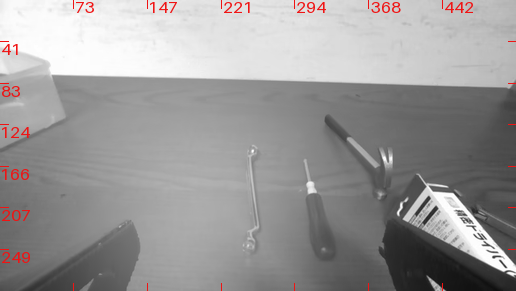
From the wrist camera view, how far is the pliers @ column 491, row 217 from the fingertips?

The distance separating the pliers @ column 491, row 217 from the fingertips is 32.8 cm.

